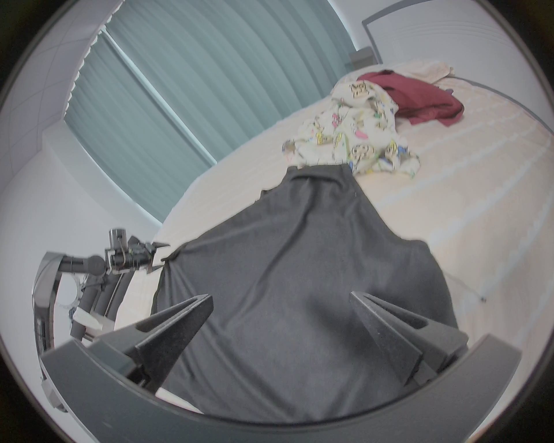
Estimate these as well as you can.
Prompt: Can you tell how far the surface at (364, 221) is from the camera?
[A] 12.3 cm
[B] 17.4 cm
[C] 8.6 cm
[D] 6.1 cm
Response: B

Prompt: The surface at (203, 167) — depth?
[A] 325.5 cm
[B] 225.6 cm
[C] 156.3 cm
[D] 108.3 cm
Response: C

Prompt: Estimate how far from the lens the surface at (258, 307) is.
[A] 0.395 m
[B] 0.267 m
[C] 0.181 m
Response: C

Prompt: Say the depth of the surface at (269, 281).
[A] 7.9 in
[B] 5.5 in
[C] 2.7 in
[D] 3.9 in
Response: A

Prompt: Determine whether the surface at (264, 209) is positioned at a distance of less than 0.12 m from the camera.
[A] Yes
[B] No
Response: B

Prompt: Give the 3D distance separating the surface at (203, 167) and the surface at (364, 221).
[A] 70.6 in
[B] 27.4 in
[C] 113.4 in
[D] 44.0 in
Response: A

